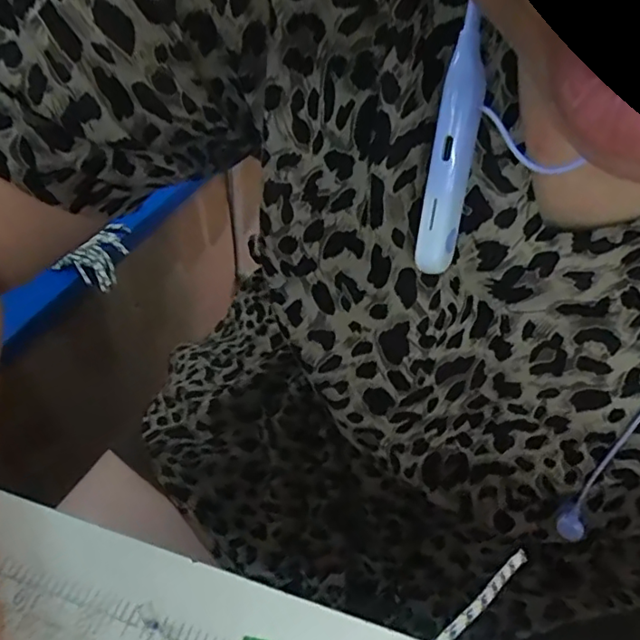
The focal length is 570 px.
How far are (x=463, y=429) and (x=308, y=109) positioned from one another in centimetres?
18.6

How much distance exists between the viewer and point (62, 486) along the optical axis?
25.57 inches

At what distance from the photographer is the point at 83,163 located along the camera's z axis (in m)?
0.236

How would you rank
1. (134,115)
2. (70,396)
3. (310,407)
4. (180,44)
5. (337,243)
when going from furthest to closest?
(70,396) → (310,407) → (337,243) → (134,115) → (180,44)

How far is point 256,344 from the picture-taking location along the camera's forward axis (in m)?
0.472

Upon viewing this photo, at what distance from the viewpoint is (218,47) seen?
0.716 feet

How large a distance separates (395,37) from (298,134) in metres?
0.051

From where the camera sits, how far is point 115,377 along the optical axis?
0.667 m

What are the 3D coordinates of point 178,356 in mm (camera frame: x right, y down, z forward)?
(-131, 34, 522)

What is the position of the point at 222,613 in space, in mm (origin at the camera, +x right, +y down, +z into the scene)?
(-36, 109, 209)

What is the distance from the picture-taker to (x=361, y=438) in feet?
1.027

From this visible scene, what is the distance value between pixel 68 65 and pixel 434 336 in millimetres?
188

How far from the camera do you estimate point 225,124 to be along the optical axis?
25.0 centimetres

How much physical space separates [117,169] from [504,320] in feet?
0.613

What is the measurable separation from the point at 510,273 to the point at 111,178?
18.1cm

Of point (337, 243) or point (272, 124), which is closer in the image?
point (272, 124)

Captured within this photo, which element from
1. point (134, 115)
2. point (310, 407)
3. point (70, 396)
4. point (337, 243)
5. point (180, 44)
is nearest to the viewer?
point (180, 44)

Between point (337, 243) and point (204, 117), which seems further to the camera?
point (337, 243)

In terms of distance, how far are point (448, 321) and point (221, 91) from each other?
0.473ft

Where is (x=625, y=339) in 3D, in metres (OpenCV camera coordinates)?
(0.126, 0.008, 0.239)

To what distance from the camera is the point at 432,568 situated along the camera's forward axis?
402 mm

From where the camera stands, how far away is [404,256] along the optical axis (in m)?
0.245

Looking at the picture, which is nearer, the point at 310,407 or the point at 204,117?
the point at 204,117
